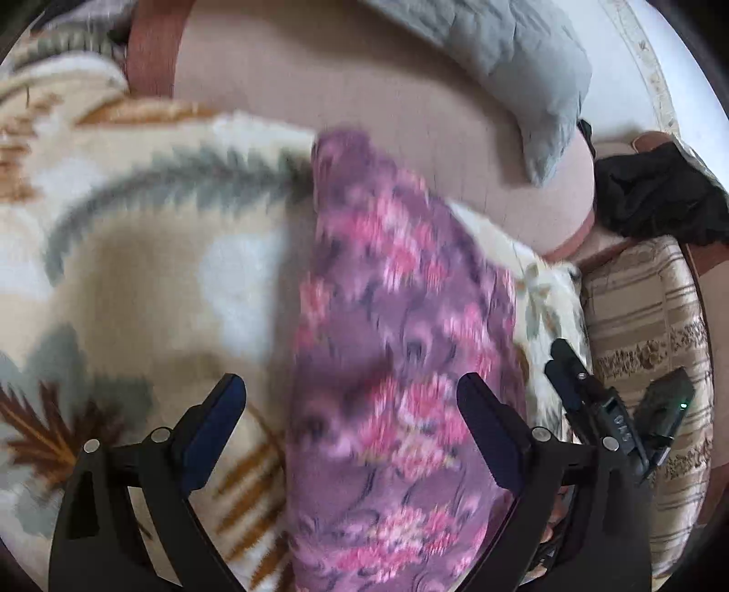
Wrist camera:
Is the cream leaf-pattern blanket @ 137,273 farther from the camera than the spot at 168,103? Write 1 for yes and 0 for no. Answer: 0
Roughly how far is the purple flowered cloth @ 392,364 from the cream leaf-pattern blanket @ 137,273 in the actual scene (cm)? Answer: 15.3 centimeters
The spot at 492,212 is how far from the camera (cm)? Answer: 35.7 centimeters
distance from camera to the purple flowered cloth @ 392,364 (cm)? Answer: 13.7 centimeters
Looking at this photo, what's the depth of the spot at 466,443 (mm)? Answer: 148 millimeters
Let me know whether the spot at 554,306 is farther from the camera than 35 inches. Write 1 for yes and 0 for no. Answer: 0
